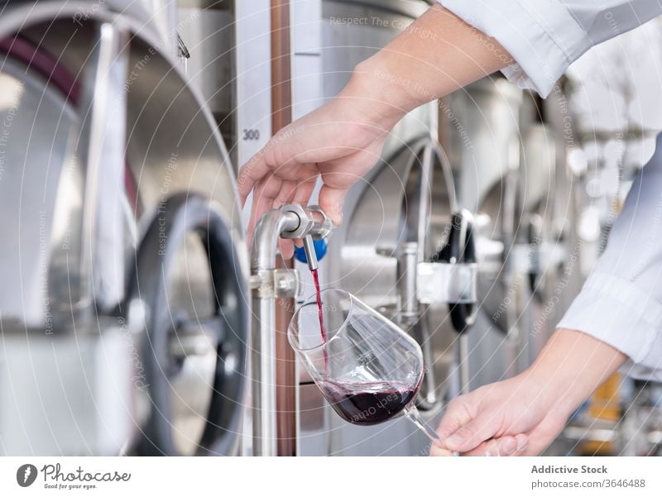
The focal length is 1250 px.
The stainless steel tap appears at a camera distance of 103.3 cm.
